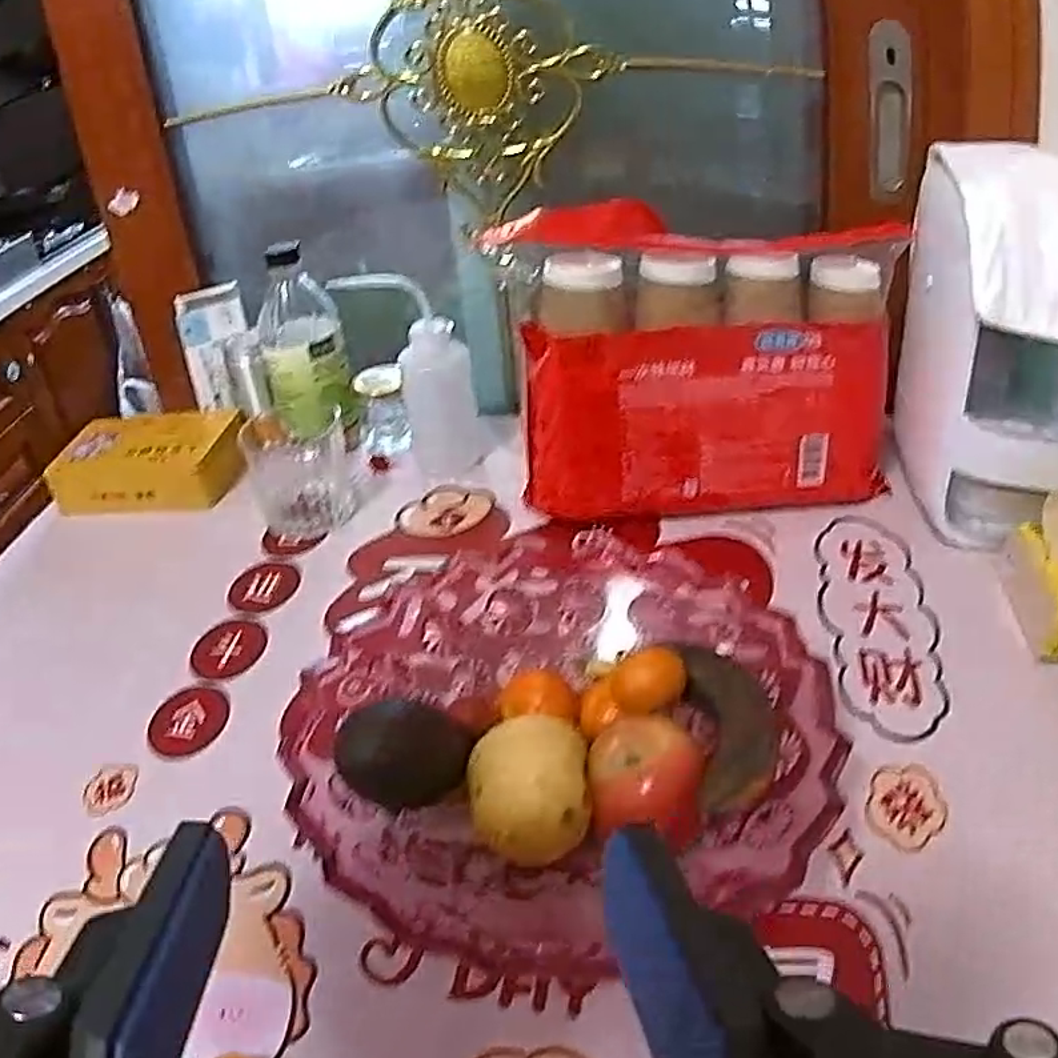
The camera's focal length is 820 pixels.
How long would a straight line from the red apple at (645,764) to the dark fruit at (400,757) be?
115 mm
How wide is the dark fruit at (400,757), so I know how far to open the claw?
65 mm
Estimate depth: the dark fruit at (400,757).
374 mm
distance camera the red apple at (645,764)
365 mm
